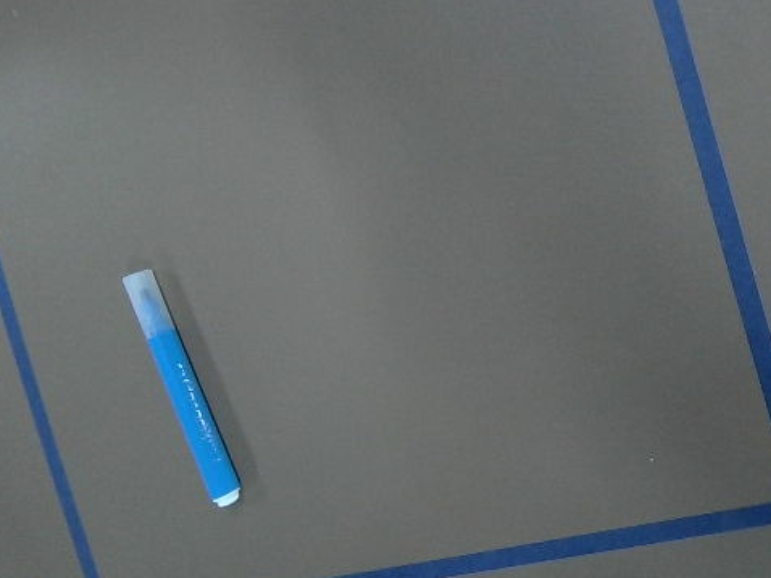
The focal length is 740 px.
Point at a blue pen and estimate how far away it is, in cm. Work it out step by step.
Position in the image: (191, 406)
Edges: (136, 273), (230, 503)
Size in the image = sqrt((230 - 136)**2 + (503 - 273)**2) = 248 px
Real size ~ 13.3 cm
Depth = focal length * real size / size in the image = 740 * 13.3 / 248 = 39.7 cm
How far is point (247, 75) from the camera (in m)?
0.384
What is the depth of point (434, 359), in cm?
37.1
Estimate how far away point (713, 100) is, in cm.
32.9
